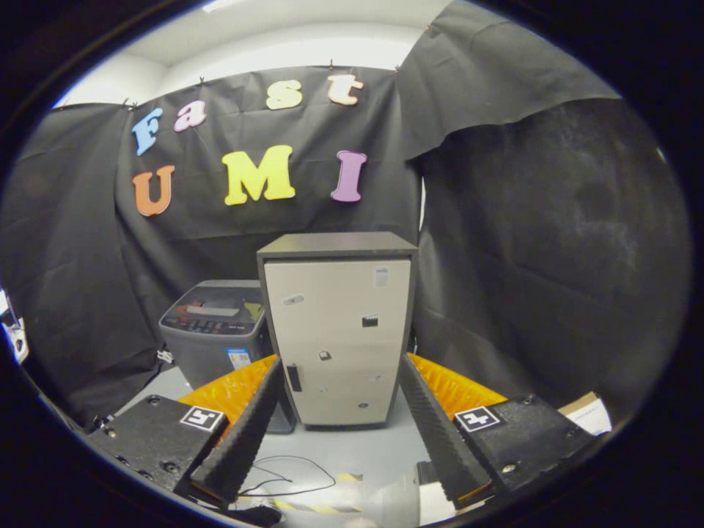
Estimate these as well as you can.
Q1. How far from the camera would you say the tall cabinet near 340,330 is? If something is missing from the image, reply 'missing'.
A1. approx. 0.590 metres

Q2. Tell me how far into the scene the floor near 354,447 sits, measured from the camera. If something is missing from the image, reply 'missing'.
A2. approx. 0.726 metres

Q3. the depth at the point at 335,436?
A3. approx. 0.787 metres

Q4. Say the depth of the point at 223,357.
A4. approx. 0.591 metres

Q5. Locate a grey washing machine and estimate the distance from the camera (metres). If something is missing from the image, reply 'missing'.
A5. 215,330, 0.609 metres

